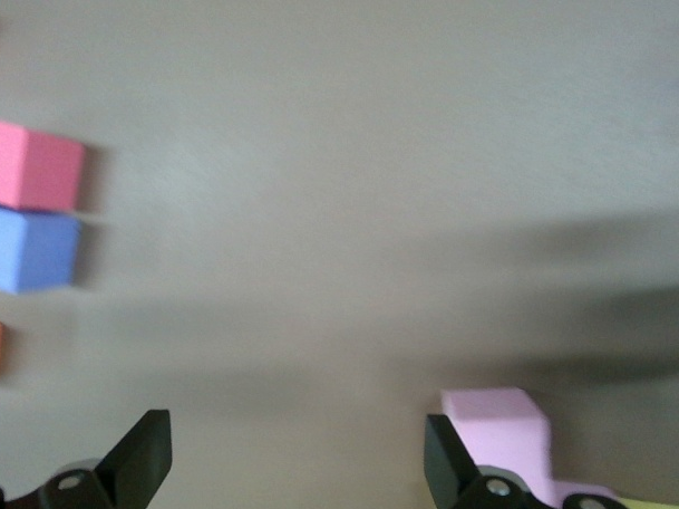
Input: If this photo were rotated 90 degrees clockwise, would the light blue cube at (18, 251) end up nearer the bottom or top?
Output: top
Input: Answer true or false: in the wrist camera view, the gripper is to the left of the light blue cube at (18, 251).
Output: false
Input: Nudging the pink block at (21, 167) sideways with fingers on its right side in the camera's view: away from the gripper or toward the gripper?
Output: away from the gripper
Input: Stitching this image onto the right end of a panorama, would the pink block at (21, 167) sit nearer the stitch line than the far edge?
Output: yes
